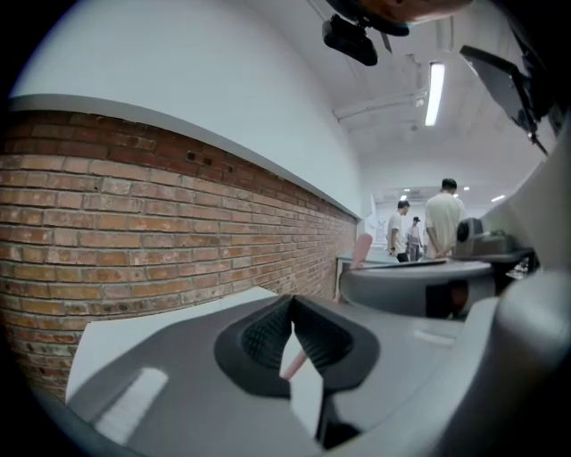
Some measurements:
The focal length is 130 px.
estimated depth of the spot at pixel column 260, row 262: 29 inches
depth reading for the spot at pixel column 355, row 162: 92 inches
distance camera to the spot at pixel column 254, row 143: 21 inches
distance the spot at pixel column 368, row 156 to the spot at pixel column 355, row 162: 29 inches
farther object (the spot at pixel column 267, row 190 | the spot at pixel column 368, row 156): the spot at pixel column 368, row 156
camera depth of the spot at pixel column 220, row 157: 21 inches
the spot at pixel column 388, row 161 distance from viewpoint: 96 inches
